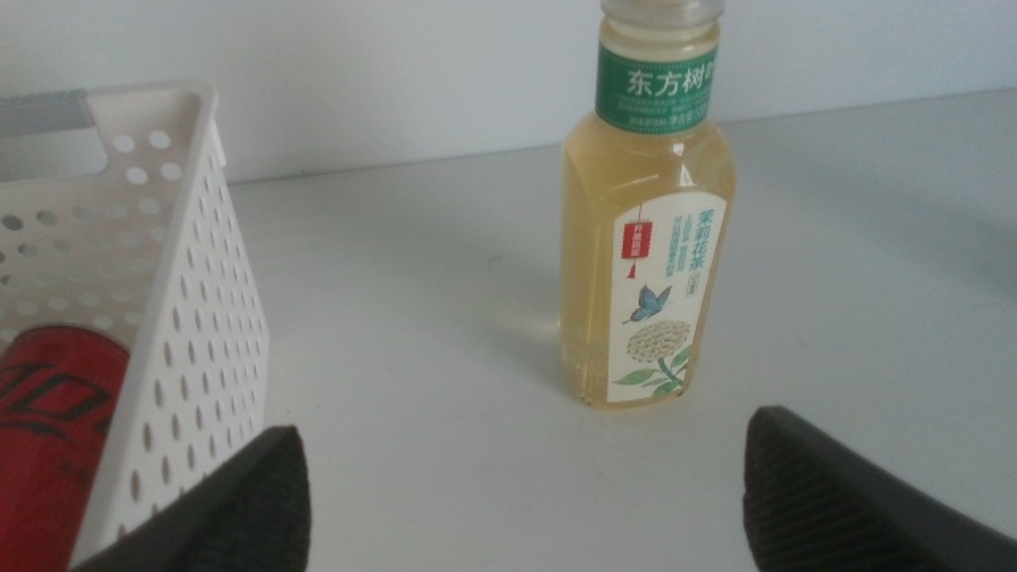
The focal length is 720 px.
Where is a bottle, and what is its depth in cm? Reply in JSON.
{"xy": [647, 164], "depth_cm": 24.7}
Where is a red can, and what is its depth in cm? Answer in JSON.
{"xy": [61, 363], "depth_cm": 29.5}
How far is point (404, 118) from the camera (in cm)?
47.4
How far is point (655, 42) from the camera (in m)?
0.225
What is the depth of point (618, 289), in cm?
28.4
